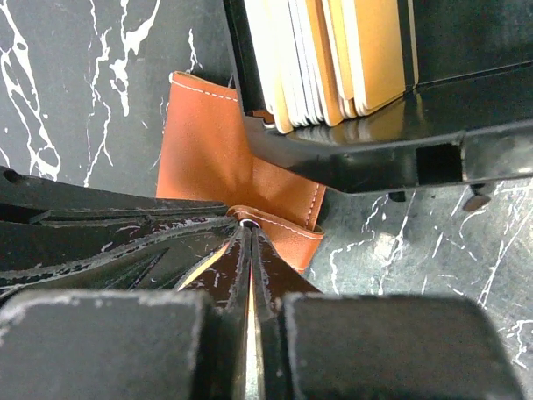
The small black open-topped box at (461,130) sits 96 millimeters from the gripper's fingertips.
